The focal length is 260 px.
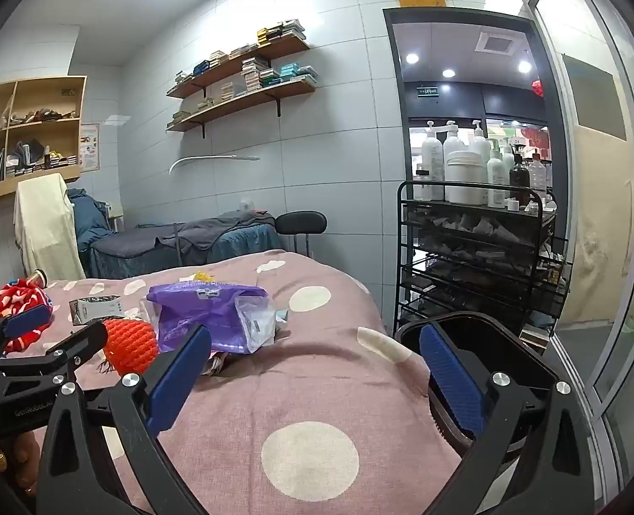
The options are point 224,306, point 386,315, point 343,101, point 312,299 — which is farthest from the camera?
point 386,315

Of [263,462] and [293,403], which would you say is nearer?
[263,462]

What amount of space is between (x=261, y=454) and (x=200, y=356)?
0.345 ft

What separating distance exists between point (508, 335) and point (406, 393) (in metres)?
0.26

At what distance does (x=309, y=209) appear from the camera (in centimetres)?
153.4

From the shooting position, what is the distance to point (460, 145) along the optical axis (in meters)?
0.68

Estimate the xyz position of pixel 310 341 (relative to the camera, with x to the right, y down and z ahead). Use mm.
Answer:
(-7, 94, 278)

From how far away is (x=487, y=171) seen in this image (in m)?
0.59

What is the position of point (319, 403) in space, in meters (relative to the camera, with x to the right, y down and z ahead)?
(0.002, 0.124, 0.196)

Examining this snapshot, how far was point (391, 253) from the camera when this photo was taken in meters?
1.42

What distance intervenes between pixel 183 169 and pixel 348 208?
142.6cm

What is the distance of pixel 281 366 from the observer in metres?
0.26

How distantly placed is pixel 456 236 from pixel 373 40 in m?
1.25

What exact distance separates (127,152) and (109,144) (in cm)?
40.8

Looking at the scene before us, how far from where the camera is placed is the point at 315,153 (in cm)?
142.0

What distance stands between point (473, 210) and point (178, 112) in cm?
196.5

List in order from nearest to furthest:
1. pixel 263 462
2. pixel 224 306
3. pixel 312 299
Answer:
1. pixel 263 462
2. pixel 224 306
3. pixel 312 299

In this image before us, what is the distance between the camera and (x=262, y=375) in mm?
243

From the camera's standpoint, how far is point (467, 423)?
0.06 metres

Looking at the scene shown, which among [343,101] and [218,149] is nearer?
[343,101]

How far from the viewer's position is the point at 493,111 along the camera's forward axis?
3.08m

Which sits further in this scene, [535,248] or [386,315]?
[386,315]

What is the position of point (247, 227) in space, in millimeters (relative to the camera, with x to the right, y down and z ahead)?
(-349, -149, 1263)
